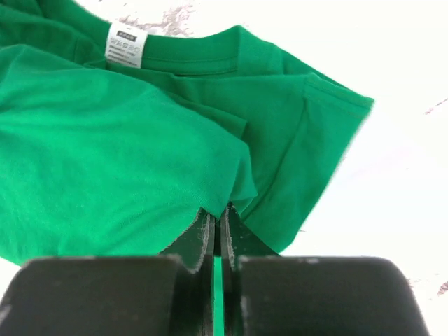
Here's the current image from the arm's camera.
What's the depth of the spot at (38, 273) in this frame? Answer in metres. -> I'd estimate 0.033 metres.
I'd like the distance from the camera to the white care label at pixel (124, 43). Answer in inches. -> The white care label at pixel (124, 43) sits about 7.8 inches away.
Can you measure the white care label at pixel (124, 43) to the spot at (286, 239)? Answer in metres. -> 0.184 metres
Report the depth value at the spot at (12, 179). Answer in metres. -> Its depth is about 0.201 metres.
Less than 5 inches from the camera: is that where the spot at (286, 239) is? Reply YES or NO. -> NO
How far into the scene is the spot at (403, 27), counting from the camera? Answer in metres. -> Estimated at 0.166 metres.
